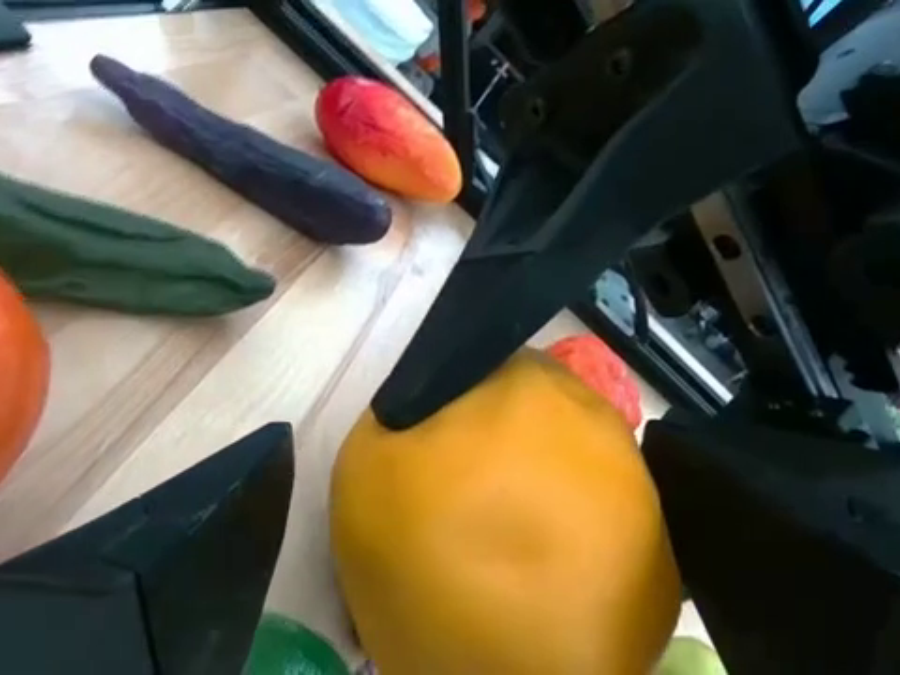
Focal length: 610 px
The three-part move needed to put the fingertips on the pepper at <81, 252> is 12.1 centimeters left, 1.2 centimeters up and 10.5 centimeters forward.
